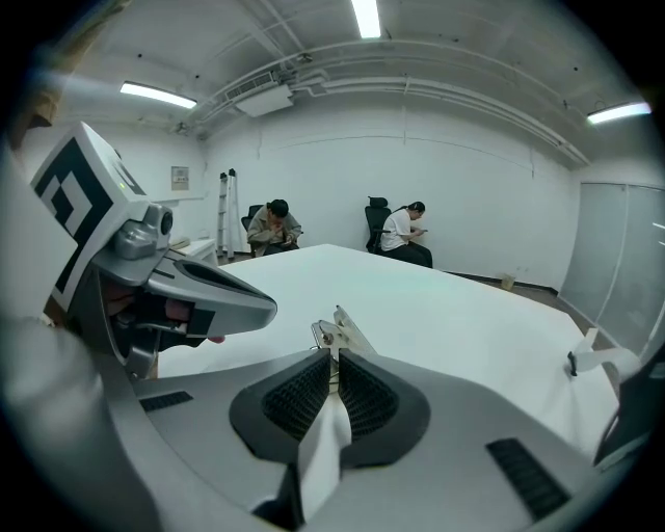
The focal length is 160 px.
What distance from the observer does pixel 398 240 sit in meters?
1.79

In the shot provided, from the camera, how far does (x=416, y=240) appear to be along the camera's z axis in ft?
7.24

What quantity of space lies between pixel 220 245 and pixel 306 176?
228.3 centimetres

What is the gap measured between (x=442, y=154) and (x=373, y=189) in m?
1.17

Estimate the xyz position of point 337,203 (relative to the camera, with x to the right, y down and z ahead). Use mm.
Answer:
(74, -1046, 2313)

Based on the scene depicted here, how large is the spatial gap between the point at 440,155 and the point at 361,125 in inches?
48.45

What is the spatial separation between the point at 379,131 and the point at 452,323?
105.18 inches

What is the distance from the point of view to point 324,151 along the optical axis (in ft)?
6.79

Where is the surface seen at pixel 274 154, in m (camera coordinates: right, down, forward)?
(-0.988, -2.002, 2.244)

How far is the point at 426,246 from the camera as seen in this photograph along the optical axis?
86.52 inches

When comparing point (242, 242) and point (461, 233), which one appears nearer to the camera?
point (461, 233)

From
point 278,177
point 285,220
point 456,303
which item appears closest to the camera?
point 456,303

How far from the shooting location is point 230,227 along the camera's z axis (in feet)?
9.26

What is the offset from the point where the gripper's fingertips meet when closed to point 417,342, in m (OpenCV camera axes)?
(0.128, 0.050, 0.091)

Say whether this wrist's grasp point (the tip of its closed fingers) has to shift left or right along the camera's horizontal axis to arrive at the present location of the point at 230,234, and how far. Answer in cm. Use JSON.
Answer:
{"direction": "left", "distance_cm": 209.9}

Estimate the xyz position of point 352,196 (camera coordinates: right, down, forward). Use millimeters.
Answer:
(308, -1113, 2226)

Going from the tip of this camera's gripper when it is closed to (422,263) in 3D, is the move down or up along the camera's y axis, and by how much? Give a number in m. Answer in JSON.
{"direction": "up", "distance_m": 0.139}

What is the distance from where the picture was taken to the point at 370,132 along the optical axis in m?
1.82

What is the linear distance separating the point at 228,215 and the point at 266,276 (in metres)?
3.21

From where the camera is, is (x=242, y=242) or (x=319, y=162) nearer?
(x=319, y=162)

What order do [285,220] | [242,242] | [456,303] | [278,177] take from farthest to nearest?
[242,242], [278,177], [285,220], [456,303]

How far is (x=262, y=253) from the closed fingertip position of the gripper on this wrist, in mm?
1655

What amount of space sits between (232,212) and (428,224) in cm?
359.1

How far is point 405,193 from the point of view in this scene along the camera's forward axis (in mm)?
2021

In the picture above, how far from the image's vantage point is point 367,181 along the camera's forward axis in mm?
2095

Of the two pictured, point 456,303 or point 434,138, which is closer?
point 456,303

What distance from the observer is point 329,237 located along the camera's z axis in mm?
2536
